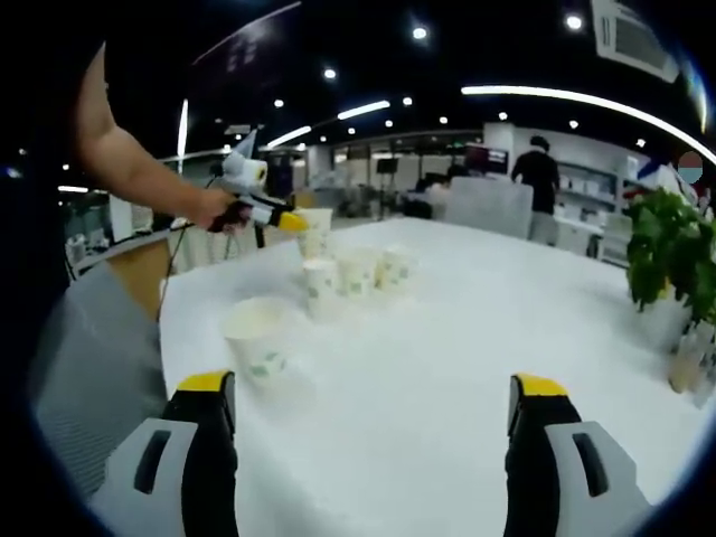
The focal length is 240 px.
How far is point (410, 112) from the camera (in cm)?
452.4
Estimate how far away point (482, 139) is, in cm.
422.1
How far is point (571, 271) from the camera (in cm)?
54.7
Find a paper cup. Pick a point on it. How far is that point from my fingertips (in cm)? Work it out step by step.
Where the fingertips would meet: at (388, 368), depth ≈ 12.8 cm
Paper cup: at (321, 271), depth ≈ 33.3 cm
Ahead = object depth - fingertip depth = 33.3 - 12.8 = 20.5 cm
Right of the fingertips ≈ -7.8 cm
Down from the fingertips ≈ -5.6 cm
Distance = √(ahead² + right² + down²) = √(20.5² + (-7.8)² + (-5.6)²) = 22.6 cm
